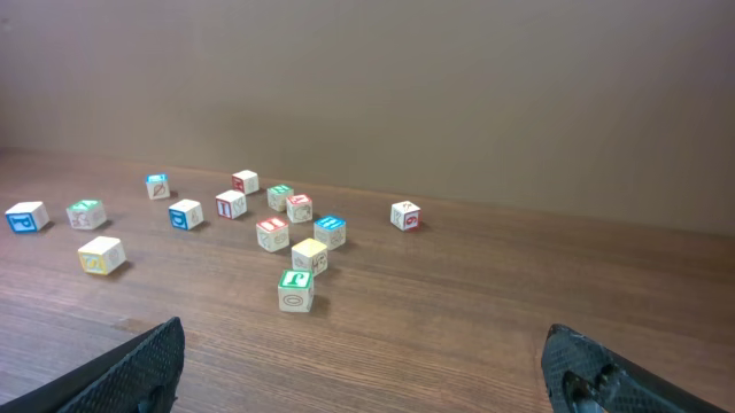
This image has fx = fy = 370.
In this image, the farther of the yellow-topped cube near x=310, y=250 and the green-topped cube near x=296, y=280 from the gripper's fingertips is the yellow-topped cube.
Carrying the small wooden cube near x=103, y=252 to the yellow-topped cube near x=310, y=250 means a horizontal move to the right in the frame.
